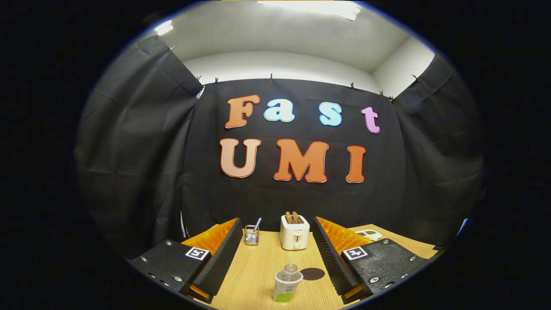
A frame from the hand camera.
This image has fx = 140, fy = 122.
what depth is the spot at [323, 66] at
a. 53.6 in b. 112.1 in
a

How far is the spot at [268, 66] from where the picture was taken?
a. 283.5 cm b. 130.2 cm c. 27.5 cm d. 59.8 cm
b

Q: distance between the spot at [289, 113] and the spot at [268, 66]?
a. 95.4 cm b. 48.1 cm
a

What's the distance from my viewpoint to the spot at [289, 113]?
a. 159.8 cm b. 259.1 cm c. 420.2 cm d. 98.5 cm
d

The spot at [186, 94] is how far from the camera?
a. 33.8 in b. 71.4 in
a

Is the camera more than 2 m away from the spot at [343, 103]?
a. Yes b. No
b

